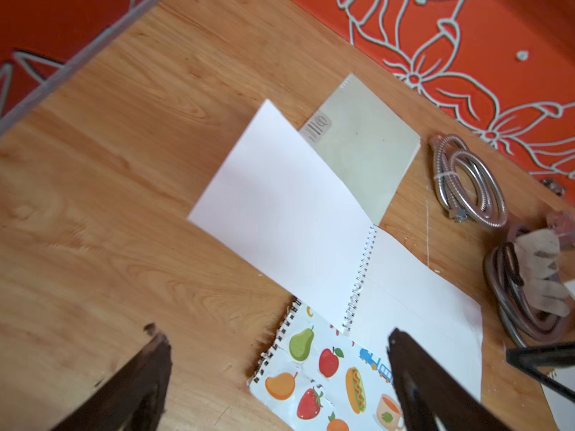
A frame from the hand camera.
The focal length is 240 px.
Taking depth into account, point <294, 31> and point <411, 147> are 29.5 cm apart.
Taking depth into account, point <541, 328> and point <237, 285> are 48.2 cm apart.
Taking depth into account, point <408, 209> and point <10, 185> are 51.2 cm apart.
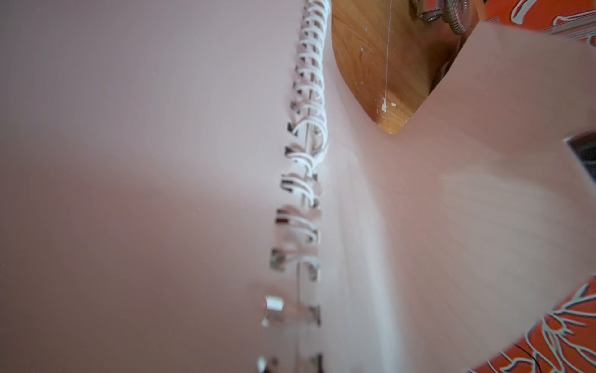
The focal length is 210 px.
Taking depth into account, point <348, 58> and point <345, 346> are 18.5 cm apart.
Taking depth into account, point <319, 340> and point <427, 59> are 34.0 cm apart.
Taking depth into account, point <304, 295> and point <296, 291> are 0.4 cm apart.
